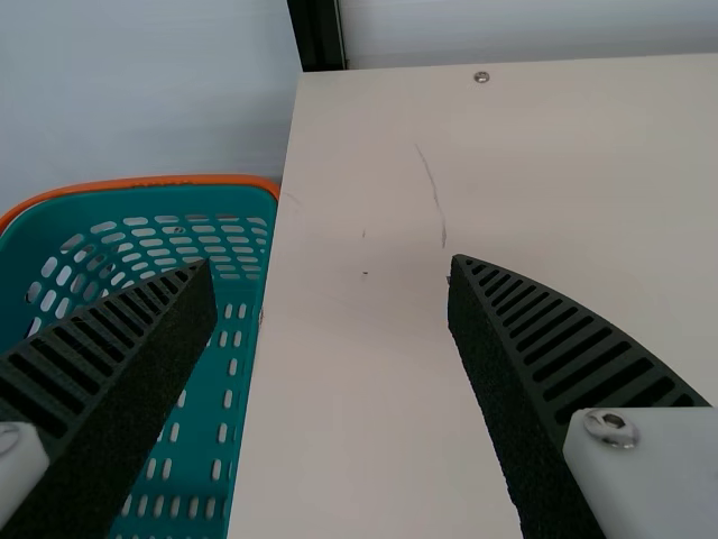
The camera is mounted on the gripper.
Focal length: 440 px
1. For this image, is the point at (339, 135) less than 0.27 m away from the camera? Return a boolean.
false
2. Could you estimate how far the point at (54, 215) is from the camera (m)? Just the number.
0.431
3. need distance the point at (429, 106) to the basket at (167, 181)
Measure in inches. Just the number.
10.4
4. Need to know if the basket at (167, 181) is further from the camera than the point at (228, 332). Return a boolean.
false
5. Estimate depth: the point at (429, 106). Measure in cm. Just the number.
37.9
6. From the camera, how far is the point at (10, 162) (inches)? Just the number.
24.0
